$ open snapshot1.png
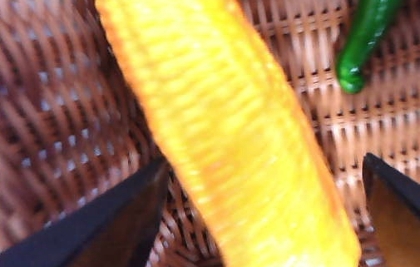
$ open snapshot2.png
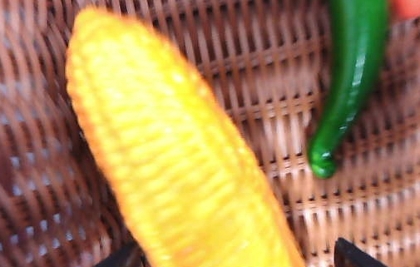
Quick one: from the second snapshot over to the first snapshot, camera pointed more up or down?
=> down
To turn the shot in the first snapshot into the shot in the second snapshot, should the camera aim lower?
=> no
